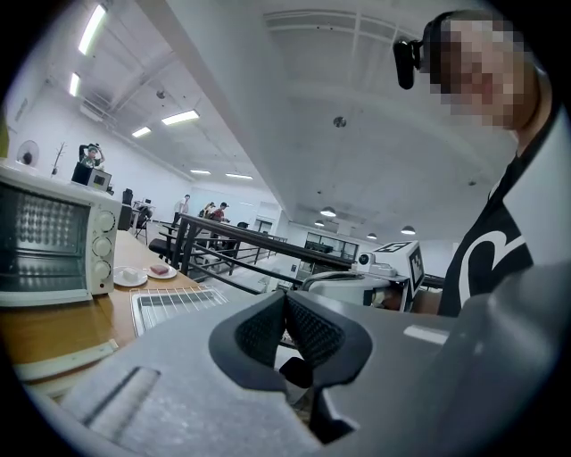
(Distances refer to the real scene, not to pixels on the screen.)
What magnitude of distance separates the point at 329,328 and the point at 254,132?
216.4cm

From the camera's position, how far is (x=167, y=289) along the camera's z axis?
38.2 centimetres

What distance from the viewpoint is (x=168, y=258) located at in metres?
1.45

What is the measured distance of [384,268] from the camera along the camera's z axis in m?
0.15

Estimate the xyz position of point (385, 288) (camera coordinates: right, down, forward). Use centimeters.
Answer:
(12.2, 7.4, 13.2)

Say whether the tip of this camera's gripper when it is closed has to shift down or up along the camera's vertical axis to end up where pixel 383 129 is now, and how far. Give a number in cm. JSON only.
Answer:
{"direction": "up", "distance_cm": 187.0}

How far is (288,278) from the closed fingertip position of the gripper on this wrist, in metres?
0.89

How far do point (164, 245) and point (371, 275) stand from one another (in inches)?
86.78

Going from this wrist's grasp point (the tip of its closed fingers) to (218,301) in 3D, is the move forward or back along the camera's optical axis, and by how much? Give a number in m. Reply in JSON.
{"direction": "forward", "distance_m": 0.338}

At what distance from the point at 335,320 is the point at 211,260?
89.04 inches

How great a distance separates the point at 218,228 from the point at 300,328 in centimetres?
106.5

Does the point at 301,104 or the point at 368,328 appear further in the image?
the point at 301,104

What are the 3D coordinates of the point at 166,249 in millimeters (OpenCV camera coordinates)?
(-1551, 292, 1440)

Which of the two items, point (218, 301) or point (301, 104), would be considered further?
point (301, 104)

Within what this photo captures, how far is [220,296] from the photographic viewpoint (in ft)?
1.52

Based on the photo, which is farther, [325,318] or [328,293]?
[328,293]

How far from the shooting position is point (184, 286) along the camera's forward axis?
453 millimetres

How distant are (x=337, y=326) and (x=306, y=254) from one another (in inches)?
33.71

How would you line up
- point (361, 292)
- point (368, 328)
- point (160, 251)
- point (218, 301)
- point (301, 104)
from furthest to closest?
point (301, 104) → point (160, 251) → point (218, 301) → point (361, 292) → point (368, 328)

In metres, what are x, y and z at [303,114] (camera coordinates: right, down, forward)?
(0.360, -2.054, 2.025)

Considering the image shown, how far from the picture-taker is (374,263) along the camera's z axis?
170 millimetres

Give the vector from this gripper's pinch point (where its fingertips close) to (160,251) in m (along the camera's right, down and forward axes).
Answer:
(-1.632, 0.260, 1.282)

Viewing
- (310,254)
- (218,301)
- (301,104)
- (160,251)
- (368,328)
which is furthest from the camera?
(301,104)

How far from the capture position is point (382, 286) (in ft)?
0.43

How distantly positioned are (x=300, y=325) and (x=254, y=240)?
0.90m

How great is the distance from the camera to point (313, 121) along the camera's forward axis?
2.14m

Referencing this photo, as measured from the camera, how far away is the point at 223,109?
1.11m
